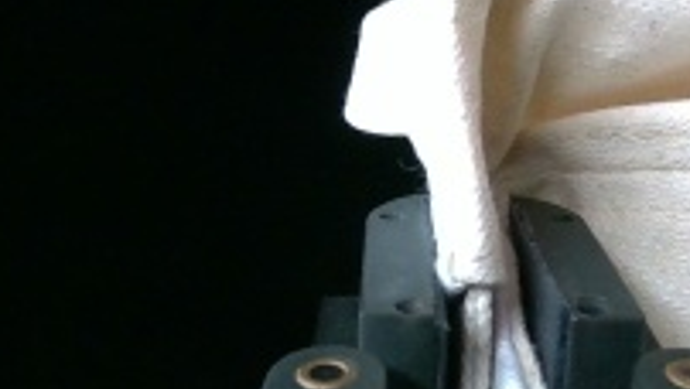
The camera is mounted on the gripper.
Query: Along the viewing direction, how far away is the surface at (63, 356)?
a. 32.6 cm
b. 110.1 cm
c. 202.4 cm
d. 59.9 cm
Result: b
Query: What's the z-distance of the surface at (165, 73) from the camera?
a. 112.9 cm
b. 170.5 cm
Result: a
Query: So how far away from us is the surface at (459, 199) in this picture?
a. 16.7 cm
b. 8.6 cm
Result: b
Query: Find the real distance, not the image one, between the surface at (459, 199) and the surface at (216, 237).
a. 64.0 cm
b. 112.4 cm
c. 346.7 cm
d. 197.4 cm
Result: b
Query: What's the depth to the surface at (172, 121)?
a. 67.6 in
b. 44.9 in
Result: b
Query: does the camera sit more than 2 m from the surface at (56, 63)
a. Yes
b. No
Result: b
